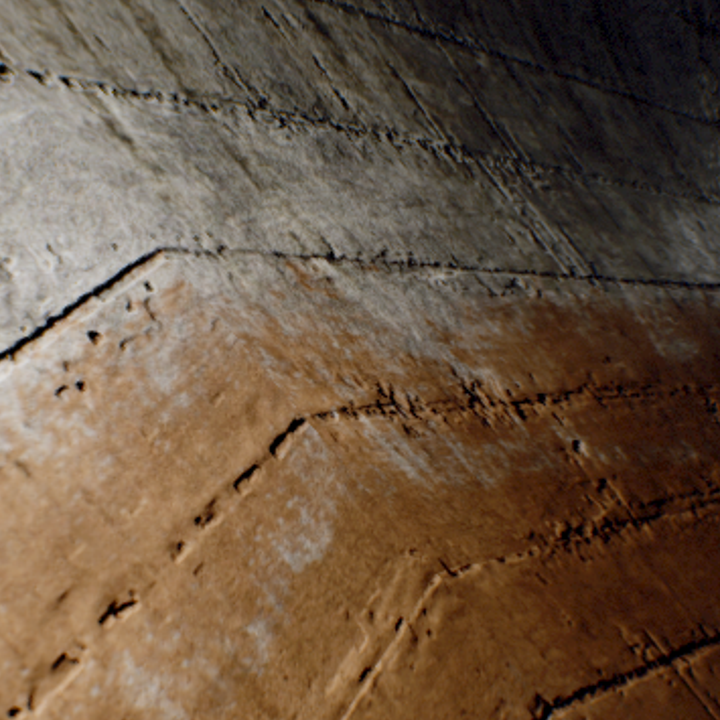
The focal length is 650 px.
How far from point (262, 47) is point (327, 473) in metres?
0.78

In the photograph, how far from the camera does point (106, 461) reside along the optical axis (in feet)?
2.66

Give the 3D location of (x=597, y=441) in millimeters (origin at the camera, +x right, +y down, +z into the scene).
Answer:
(477, 173, 1395)

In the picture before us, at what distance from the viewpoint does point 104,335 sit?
0.86m

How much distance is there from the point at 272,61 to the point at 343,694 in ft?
3.51

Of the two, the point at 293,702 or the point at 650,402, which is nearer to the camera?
the point at 293,702

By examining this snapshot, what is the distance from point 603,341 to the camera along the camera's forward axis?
152cm

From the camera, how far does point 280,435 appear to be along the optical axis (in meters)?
0.97

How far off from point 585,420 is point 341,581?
68cm

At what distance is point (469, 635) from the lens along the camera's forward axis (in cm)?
106

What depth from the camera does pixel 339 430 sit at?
1037 mm

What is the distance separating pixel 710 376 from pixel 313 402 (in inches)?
46.0

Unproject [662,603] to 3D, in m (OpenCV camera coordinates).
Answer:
(0.59, 0.49, 1.35)

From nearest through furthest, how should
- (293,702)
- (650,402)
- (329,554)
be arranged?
1. (293,702)
2. (329,554)
3. (650,402)

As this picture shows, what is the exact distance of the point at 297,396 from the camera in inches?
39.8

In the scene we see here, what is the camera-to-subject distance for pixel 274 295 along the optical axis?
1.05 metres

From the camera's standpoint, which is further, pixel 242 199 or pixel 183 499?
pixel 242 199

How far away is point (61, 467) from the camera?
78cm

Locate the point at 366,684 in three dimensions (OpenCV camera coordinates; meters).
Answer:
(0.00, 0.47, 0.92)

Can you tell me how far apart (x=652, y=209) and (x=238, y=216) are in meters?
1.23

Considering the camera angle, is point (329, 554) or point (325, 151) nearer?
point (329, 554)

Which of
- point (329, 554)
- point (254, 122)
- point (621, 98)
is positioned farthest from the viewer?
point (621, 98)

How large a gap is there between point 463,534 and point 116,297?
0.68 m
